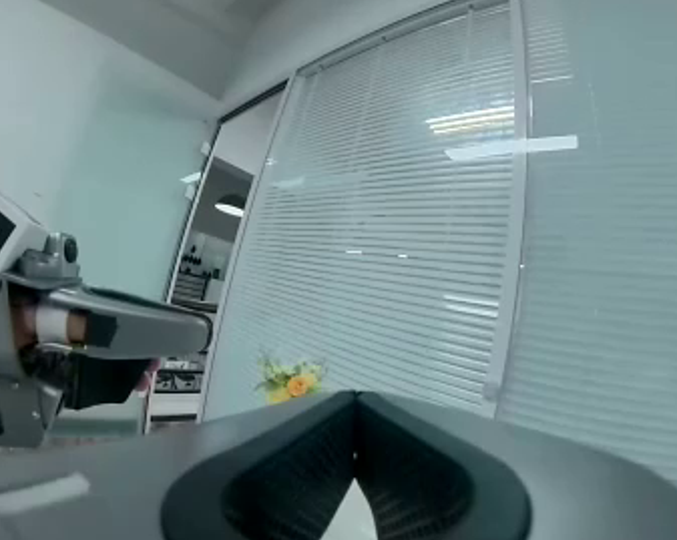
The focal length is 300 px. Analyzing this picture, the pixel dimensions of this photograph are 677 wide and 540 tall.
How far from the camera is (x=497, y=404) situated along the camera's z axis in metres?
0.522

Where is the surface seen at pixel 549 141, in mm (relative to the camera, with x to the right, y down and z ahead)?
(465, -279, 546)

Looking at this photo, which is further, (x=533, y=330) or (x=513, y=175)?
(x=513, y=175)

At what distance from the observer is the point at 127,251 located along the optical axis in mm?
1755

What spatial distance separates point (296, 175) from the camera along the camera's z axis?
117.6cm

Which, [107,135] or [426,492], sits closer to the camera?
[426,492]

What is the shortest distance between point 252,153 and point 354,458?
2.381m

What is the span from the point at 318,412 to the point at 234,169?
253.0cm

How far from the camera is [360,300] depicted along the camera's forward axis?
32.53 inches

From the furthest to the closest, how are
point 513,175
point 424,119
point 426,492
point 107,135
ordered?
point 107,135 > point 424,119 > point 513,175 > point 426,492

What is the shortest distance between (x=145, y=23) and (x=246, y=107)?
1.091 metres

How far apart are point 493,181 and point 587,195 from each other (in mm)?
213

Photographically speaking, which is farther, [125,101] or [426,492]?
[125,101]

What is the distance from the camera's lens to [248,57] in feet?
6.386

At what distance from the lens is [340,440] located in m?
0.098

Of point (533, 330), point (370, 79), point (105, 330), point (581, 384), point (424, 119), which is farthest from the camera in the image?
point (370, 79)

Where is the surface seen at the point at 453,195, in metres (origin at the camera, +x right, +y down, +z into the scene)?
(0.282, -0.182, 0.701)

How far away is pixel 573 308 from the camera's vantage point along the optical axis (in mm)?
469

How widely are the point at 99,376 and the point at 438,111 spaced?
930mm

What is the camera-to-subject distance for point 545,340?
1.620ft

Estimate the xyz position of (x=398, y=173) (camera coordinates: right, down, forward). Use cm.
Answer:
(17.3, -27.8, 83.5)

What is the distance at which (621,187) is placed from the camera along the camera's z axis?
43.4cm

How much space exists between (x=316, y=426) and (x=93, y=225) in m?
2.152
